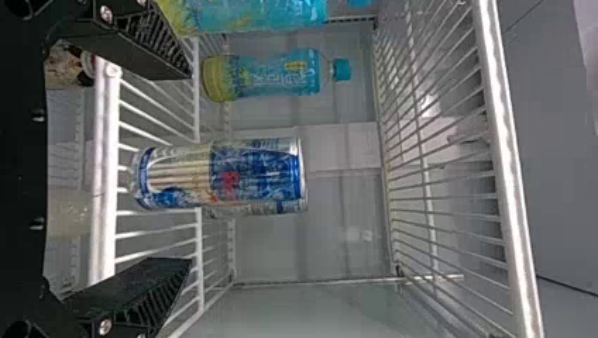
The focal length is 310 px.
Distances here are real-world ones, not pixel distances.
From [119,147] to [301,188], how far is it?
141 mm

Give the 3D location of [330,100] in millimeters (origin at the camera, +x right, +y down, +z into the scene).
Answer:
(51, -127, 581)

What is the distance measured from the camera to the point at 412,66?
38.6 cm

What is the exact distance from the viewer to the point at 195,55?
393 millimetres

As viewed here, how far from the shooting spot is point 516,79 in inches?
18.57

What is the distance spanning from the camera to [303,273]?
1.769 ft

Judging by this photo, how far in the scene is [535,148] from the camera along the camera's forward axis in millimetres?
442

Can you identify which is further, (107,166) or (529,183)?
(529,183)

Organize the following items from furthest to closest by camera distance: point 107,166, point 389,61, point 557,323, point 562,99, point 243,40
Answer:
point 243,40
point 389,61
point 562,99
point 557,323
point 107,166

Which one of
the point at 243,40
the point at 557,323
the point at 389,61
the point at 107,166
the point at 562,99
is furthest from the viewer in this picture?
the point at 243,40

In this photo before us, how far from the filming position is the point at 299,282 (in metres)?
0.508

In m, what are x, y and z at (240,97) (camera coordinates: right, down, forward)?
(-0.091, -0.100, 0.439)

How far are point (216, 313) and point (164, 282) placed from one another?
11.06 inches

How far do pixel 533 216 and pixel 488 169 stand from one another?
0.363 feet

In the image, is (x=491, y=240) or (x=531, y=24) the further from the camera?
(x=531, y=24)

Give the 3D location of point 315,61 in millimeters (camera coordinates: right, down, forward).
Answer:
(16, -145, 416)

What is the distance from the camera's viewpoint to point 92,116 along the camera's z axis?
57.1cm

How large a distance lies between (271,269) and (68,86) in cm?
42.8

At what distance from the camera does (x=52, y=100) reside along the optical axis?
1.821ft

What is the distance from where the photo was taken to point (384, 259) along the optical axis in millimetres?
540

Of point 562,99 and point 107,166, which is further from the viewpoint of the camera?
point 562,99

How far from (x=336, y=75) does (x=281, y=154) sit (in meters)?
0.247

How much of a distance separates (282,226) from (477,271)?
0.345 m
